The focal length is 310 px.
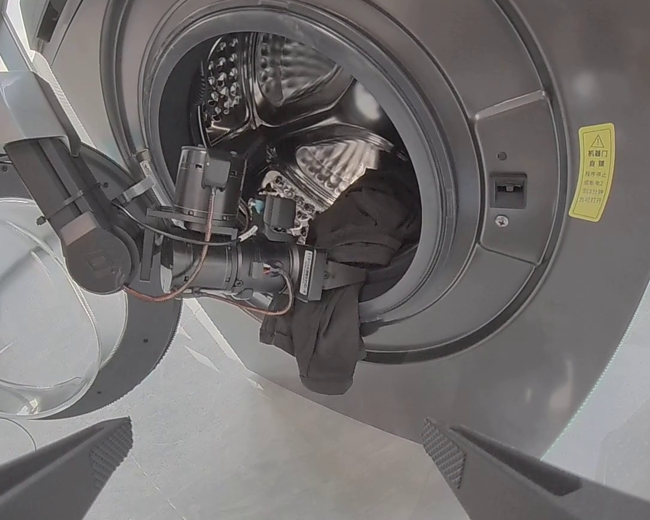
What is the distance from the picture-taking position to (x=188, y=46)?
19.4 cm

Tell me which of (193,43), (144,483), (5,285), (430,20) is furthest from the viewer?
(144,483)

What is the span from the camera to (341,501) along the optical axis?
1.413ft

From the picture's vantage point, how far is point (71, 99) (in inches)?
12.03

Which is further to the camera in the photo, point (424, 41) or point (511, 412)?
point (511, 412)

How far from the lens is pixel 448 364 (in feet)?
0.975

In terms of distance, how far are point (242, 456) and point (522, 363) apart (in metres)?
0.523

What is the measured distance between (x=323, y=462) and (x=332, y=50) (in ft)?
1.898

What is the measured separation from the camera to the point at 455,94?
0.504ft

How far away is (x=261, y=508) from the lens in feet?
1.447

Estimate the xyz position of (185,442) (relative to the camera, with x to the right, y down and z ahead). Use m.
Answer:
(-0.291, 0.404, 0.573)

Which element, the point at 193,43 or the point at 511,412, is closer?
the point at 193,43

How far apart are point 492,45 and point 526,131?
4.6cm

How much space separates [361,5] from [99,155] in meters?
0.334

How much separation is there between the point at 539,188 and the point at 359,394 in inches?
15.36

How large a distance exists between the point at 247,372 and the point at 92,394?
0.372m

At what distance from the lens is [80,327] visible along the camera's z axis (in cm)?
31.3

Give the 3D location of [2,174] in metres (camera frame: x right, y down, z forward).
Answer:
(-0.360, -0.103, 0.231)

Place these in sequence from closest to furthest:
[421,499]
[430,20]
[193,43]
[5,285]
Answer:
[430,20] → [193,43] → [5,285] → [421,499]

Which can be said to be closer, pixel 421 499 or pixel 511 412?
pixel 511 412

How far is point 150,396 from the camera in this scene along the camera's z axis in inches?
27.56

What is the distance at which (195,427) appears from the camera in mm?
602

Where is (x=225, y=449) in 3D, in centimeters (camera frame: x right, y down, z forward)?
(-19.0, 38.7, 54.8)
